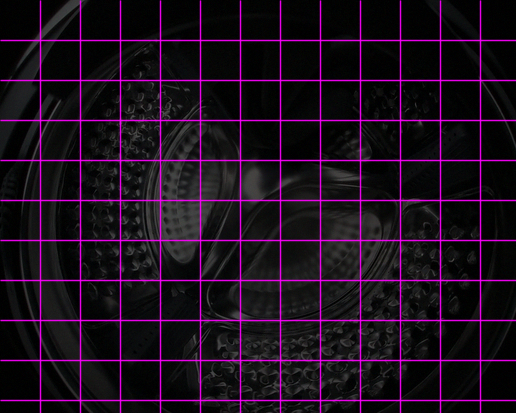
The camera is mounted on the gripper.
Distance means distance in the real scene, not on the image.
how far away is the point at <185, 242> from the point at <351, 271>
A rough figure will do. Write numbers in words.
Thirty centimetres.

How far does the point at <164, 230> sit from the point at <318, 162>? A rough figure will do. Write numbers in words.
Thirty centimetres.

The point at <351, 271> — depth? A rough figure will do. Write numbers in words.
Twenty centimetres.

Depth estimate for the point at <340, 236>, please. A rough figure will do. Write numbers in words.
Twenty-one centimetres.

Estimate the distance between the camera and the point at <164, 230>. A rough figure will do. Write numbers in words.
Twenty-four centimetres.

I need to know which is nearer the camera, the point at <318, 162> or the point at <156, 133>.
The point at <318, 162>.

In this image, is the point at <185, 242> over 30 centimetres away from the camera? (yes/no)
No.

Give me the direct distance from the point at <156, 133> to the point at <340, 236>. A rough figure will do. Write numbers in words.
Forty centimetres.

